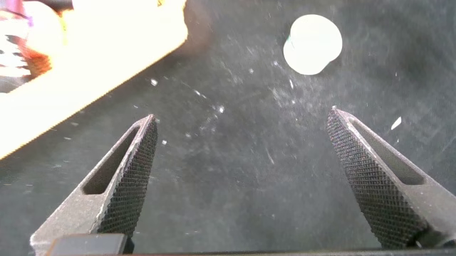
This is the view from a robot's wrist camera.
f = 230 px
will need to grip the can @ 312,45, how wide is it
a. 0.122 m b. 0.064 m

b

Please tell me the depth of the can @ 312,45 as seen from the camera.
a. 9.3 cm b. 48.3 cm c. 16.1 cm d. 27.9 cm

d

